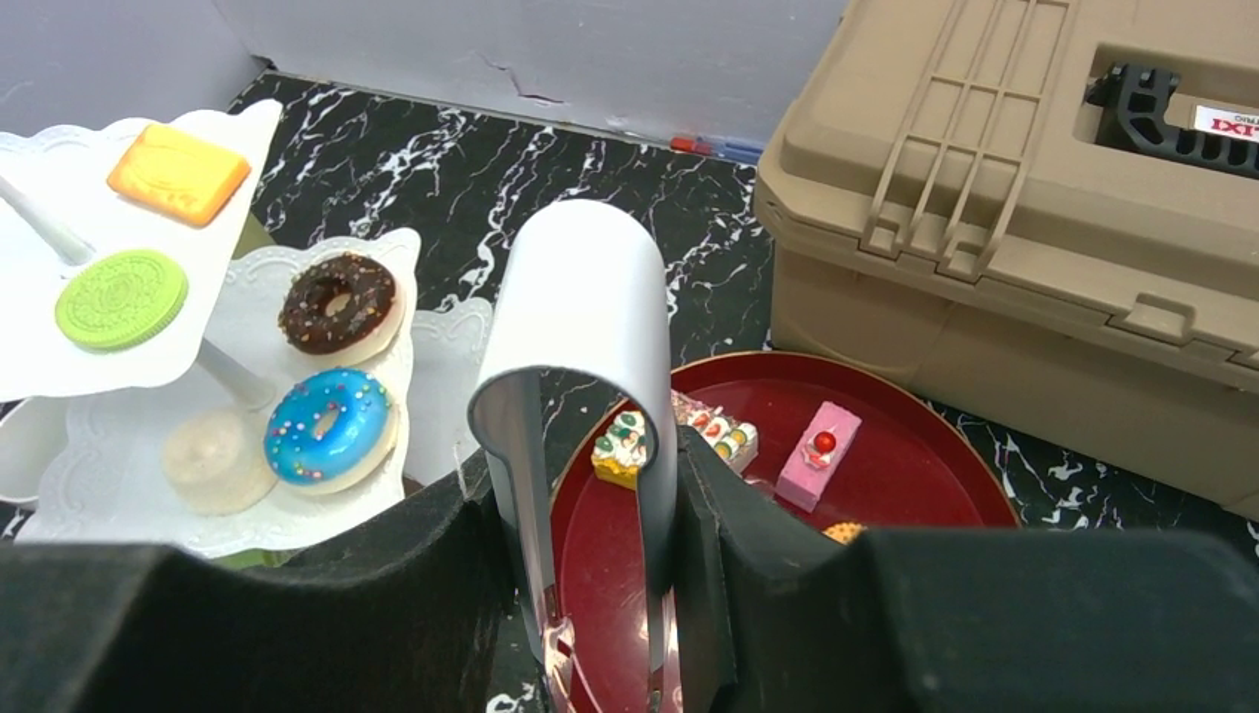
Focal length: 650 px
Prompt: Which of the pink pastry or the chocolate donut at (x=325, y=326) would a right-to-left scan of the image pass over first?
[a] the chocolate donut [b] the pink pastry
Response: [b] the pink pastry

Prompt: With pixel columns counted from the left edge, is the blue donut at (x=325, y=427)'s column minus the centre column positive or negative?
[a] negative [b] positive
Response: [a] negative

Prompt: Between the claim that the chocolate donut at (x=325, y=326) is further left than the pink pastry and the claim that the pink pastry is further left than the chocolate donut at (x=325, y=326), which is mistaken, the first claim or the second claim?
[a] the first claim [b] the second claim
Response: [b] the second claim

